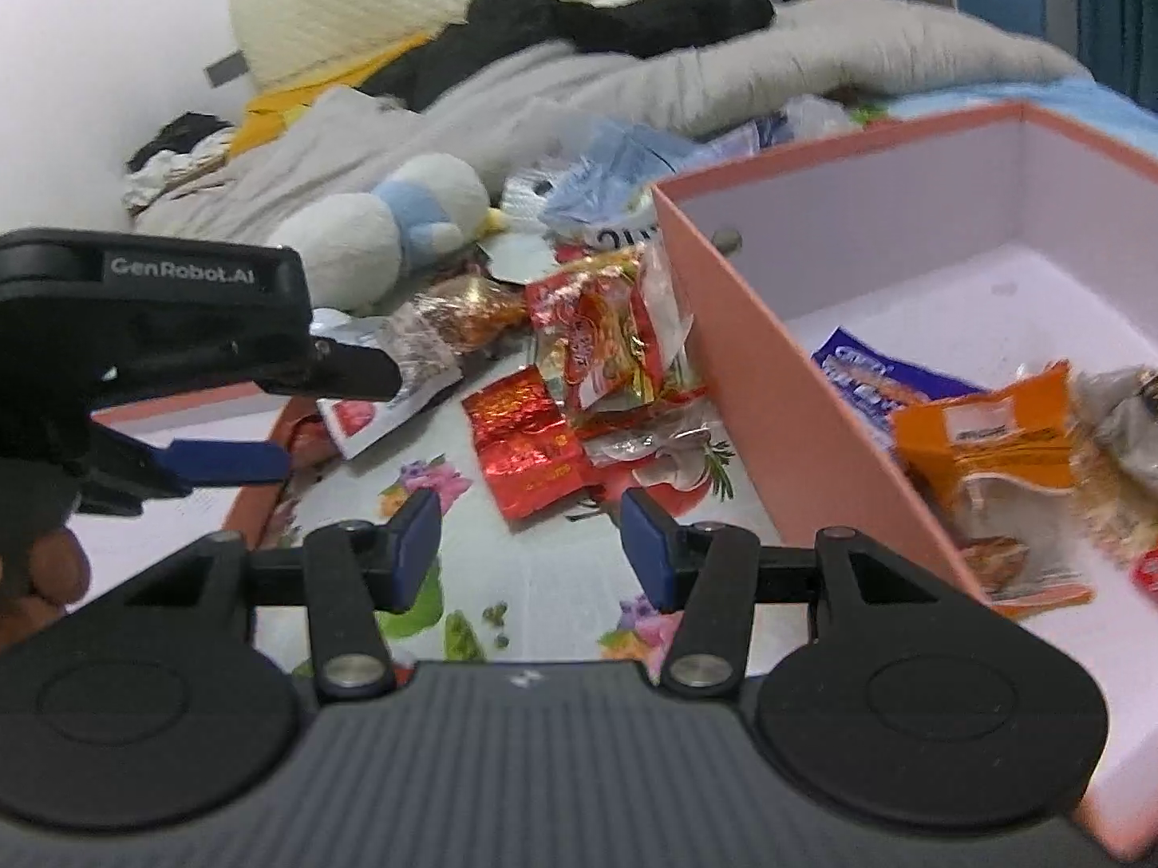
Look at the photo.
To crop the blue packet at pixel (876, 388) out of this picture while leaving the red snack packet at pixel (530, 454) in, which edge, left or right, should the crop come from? right
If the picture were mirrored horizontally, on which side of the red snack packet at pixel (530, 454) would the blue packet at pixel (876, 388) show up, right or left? left
